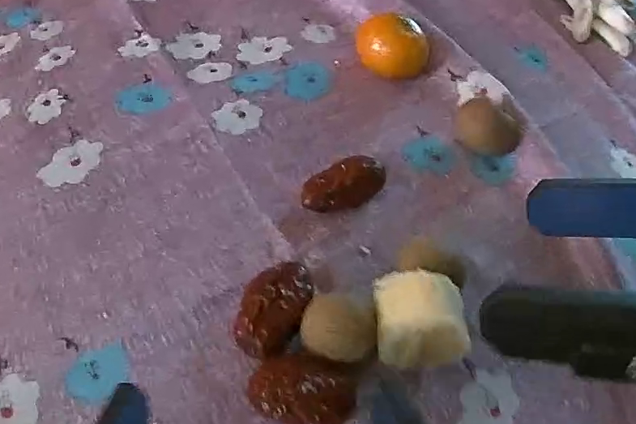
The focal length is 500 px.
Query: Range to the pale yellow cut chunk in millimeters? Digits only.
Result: 124
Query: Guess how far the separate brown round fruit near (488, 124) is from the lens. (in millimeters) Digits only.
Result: 181
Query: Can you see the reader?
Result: No
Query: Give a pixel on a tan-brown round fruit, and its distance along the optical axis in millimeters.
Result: (339, 327), 130 mm
